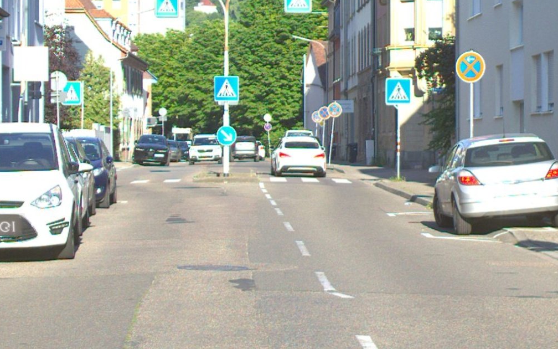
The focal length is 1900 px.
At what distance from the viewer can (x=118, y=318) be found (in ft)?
48.9

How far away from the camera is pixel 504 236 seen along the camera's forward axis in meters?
28.4

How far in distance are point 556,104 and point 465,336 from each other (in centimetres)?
2752

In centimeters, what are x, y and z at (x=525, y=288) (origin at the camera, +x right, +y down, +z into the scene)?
(241, 111, 1864)

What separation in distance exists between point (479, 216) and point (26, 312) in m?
13.6

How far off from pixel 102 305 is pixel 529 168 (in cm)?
1297

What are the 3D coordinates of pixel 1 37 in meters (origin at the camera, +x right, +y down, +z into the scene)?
(-6.37, -3.11, 43.52)

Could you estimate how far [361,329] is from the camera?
14330mm

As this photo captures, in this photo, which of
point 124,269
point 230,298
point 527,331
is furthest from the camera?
point 124,269

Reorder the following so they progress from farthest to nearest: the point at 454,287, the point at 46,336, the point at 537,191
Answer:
the point at 537,191 → the point at 454,287 → the point at 46,336

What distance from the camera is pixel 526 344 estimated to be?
1384cm

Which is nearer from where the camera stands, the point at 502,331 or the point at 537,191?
the point at 502,331

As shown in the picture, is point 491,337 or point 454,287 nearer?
point 491,337

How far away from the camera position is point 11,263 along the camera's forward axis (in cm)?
2148

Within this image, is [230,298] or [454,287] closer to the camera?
[230,298]

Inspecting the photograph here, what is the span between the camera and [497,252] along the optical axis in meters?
24.4

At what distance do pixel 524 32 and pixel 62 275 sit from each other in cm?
2730

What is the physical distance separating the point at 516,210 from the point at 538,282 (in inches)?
334

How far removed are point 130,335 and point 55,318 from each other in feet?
5.38

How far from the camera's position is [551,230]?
28.1 metres

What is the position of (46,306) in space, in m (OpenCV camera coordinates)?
(-2.00, 1.13, 16.34)

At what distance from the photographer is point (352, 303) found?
54.1 ft

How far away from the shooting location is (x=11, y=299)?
1708cm
